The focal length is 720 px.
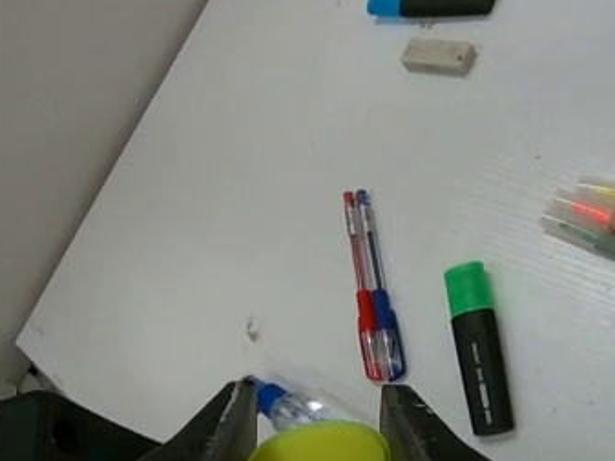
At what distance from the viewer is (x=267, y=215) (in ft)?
1.917

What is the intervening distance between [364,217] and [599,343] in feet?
0.619

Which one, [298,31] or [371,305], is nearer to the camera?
[371,305]

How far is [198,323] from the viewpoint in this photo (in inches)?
22.83

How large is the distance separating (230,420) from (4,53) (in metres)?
0.620

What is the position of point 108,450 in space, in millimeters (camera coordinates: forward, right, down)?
(162, -46, 51)

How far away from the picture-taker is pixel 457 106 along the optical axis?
51.8cm

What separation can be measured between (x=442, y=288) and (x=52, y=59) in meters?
0.436

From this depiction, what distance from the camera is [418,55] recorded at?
54.4 cm

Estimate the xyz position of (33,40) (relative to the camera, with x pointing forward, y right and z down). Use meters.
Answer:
(0.665, -0.246, -0.169)

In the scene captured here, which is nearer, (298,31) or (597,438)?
(597,438)

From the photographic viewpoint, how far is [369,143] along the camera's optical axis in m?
0.552

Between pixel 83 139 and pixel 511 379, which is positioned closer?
pixel 511 379

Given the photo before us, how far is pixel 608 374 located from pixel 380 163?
0.751 feet

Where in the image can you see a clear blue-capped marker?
(289, 405)

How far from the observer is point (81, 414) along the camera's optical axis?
161 mm

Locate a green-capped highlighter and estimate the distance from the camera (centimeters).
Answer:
[479, 347], 41.6 centimeters

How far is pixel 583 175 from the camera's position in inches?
17.29

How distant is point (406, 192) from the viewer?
0.513 metres
